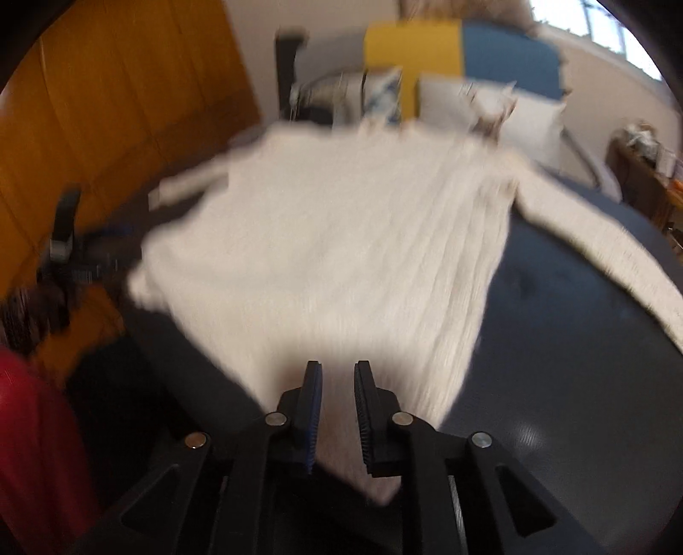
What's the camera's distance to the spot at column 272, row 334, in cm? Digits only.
19.9
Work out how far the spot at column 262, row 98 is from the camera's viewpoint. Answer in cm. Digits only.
126.5
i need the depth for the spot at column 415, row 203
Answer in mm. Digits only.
279
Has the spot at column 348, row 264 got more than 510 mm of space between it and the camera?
No.
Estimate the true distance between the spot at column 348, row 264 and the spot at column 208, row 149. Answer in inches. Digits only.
56.8
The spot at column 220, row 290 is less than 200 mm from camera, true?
No.
